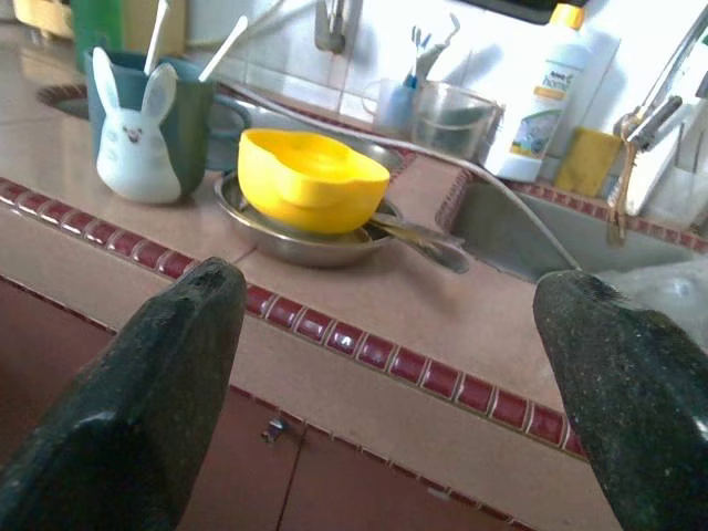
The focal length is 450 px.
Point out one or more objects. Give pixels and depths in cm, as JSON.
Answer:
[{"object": "shallow steel dish", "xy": [300, 235], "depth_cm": 29.4}]

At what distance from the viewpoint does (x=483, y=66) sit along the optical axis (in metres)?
0.69

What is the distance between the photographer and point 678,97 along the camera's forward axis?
21.58 inches

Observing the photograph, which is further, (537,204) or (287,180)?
(537,204)

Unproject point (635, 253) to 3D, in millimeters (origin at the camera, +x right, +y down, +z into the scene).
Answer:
(406, -9, 639)

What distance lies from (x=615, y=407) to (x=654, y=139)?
65.7 cm

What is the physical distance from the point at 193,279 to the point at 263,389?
0.708 feet

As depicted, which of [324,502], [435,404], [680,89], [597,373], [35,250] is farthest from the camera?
[680,89]

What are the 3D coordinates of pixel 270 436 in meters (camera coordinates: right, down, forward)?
(-0.075, 0.157, 0.393)

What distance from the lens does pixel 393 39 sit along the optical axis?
71.3 centimetres

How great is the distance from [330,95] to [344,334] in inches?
24.67

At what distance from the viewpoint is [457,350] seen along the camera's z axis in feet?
0.86

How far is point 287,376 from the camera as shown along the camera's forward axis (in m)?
0.27

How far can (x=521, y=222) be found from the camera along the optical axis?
0.66 m

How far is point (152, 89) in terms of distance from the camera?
27.8cm

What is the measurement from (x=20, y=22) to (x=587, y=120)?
999mm

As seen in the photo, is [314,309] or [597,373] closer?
[597,373]

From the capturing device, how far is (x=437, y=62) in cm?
70.6
